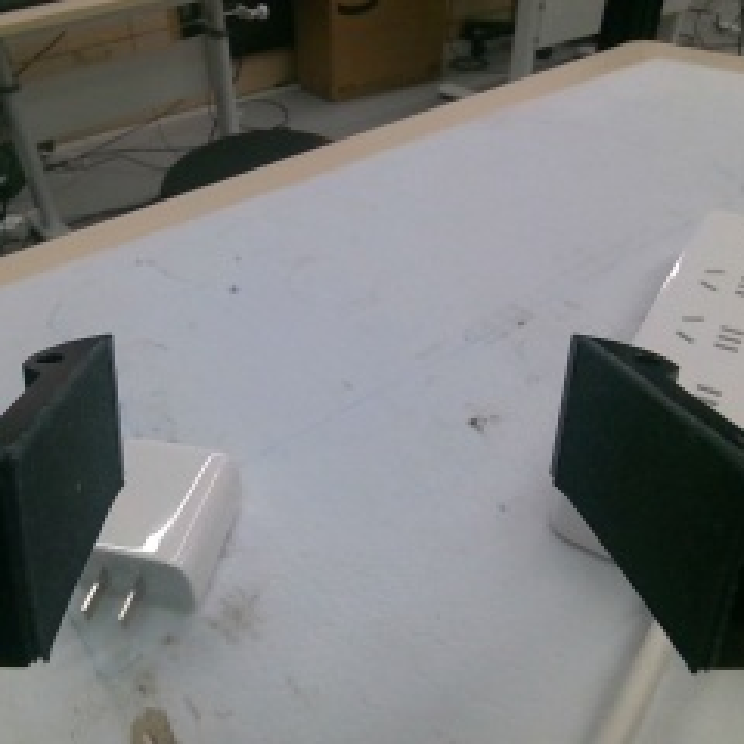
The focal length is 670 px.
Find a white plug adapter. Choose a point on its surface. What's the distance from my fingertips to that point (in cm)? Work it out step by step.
Where the fingertips would meet: pixel (341, 409), depth ≈ 11.2 cm
White plug adapter: pixel (172, 519), depth ≈ 21.4 cm
Ahead = object depth - fingertip depth = 21.4 - 11.2 = 10.2 cm
Right of the fingertips ≈ -4.4 cm
Down from the fingertips ≈ 4.1 cm
Distance = √(ahead² + right² + down²) = √(10.2² + (-4.4)² + 4.1²) = 11.8 cm
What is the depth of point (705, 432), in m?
0.075
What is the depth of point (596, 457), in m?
0.096
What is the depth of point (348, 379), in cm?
30.2
